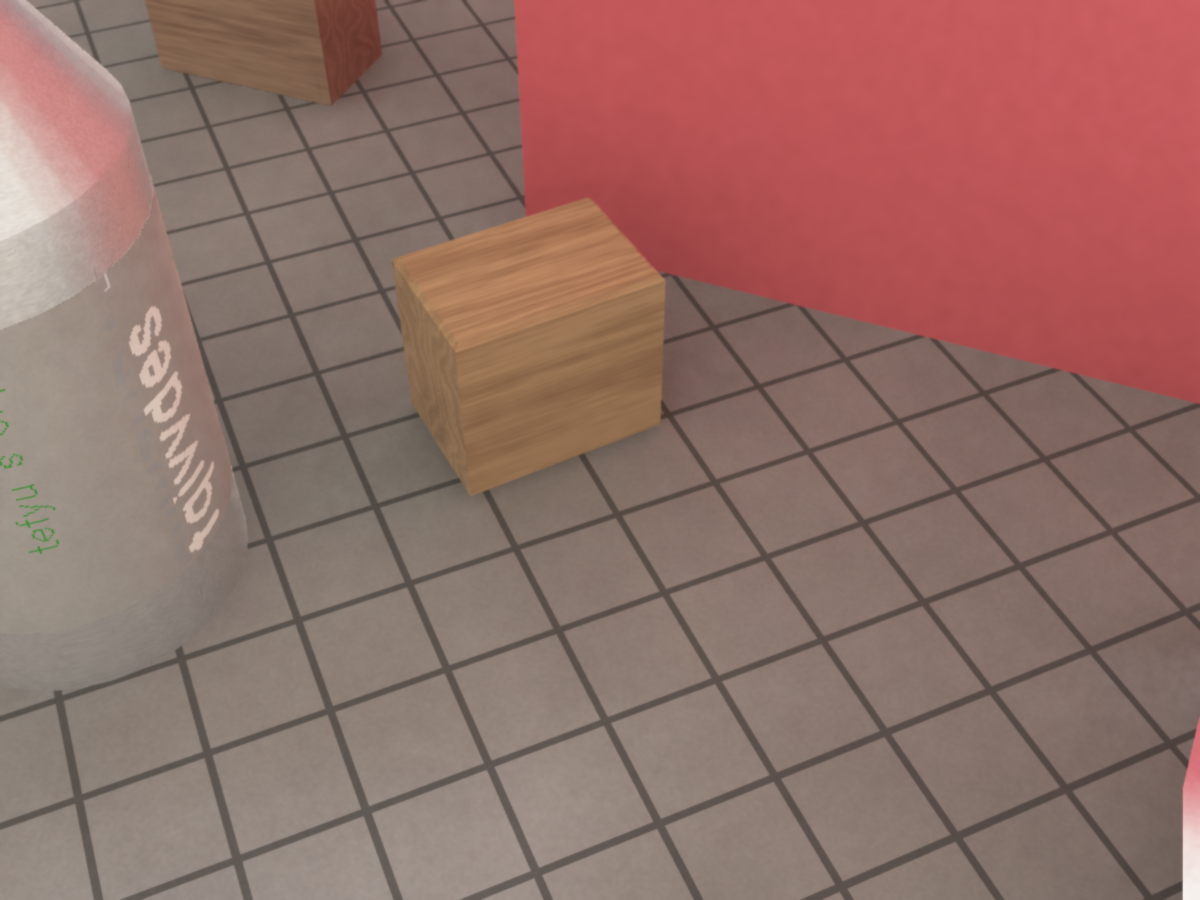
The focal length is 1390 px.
Input: Determine whether the point at (x=185, y=40) is positioned farther from the camera than the block located at (x=532, y=342). (yes/no)
Output: yes
Input: Determine whether the point at (x=728, y=259) is positioned farther from the camera than the point at (x=1130, y=118). (yes/no)
Output: yes
Input: Determine whether the point at (x=784, y=837) is positioned farther from the camera than the point at (x=994, y=229). (yes/no)
Output: no
Input: Tell me how far it is between the point at (x=784, y=837) and the point at (x=994, y=229).
Output: approx. 4.8 inches
Input: What's the 3D distance the point at (x=1130, y=118) to the block located at (x=532, y=342)?
Output: approx. 4.2 inches
Input: What is the distance between the point at (x=943, y=344) and the point at (x=185, y=40), measured point to point?
Output: approx. 7.9 inches
